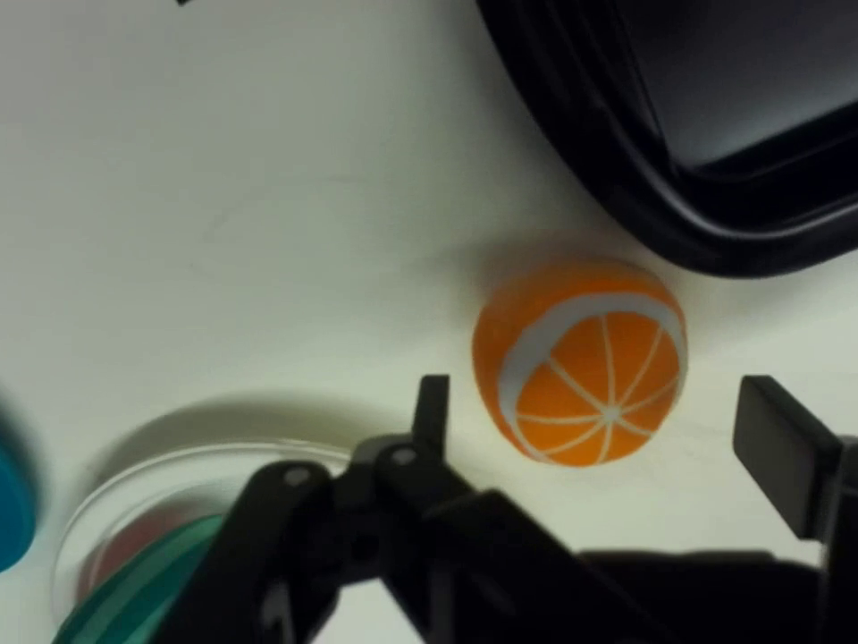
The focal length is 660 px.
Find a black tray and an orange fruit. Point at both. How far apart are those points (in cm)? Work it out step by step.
Black tray: at (796, 90), depth ≈ 16.2 cm
Orange fruit: at (584, 371), depth ≈ 15.8 cm
Gap in the image plane ≈ 8.7 cm
Depth gap = 16.2 − 15.8 = 0.4 cm
Total distance = √(gap in the image plane² + depth gap²) = √(8.7² + 0.4²) = 8.7 cm
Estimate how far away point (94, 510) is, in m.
0.223
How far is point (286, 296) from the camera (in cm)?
19.5
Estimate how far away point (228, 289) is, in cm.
19.6
